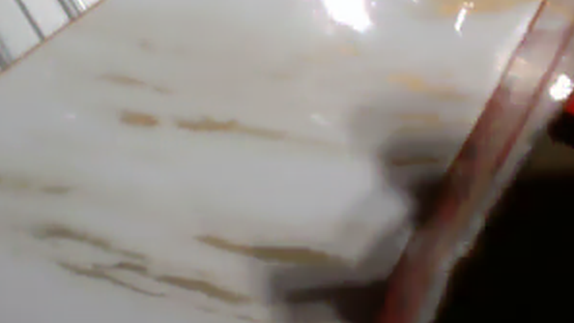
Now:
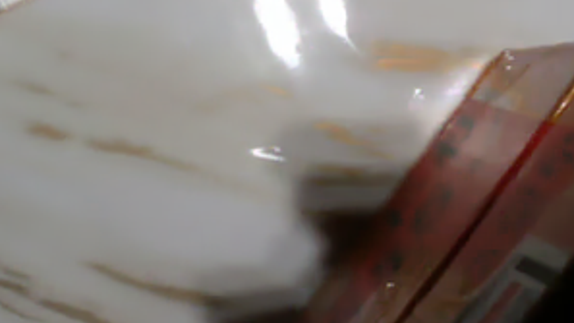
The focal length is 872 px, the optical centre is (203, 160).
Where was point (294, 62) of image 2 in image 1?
[360, 21]
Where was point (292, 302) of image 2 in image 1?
[389, 247]
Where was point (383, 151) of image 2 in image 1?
[460, 93]
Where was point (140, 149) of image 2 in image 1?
[226, 123]
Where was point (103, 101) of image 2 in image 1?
[186, 83]
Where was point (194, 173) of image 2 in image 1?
[279, 138]
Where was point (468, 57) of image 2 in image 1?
out of view
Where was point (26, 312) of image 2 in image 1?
[143, 286]
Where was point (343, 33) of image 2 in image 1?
out of view
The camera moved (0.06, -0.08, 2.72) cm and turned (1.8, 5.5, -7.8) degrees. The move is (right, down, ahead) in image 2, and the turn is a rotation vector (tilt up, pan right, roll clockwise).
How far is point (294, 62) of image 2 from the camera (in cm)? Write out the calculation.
Match in image 1: (360, 21)
Lens distortion: small
Without the rotation = (360, 21) rotated by (-1.8, -5.5, 7.8) degrees = (290, 67)
Disparity in y = 67 − 62 = 5 px, too small to triangulate
Depth ≈ 39.1 cm
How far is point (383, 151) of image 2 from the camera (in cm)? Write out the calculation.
Match in image 1: (460, 93)
Lens distortion: small
Without the rotation = (460, 93) rotated by (-1.8, -5.5, 7.8) degrees = (376, 151)
Disparity in x = 376 − 383 = -7 px, too small to triangulate
Depth ≈ 39.0 cm
